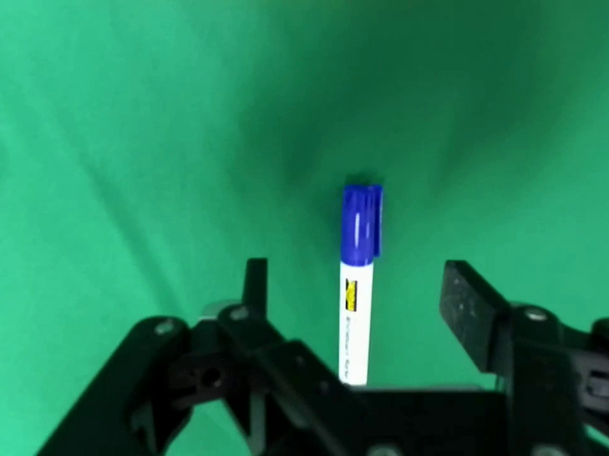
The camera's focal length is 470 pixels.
(1) So how far away from us is the spot at pixel (503, 329) in this picture? Measure in m. Roughly is fine.
Solution: Approximately 0.13 metres.
(2) Where in the image can you see the marker? Answer "absent" if you can't see it.
Solution: (356, 323)
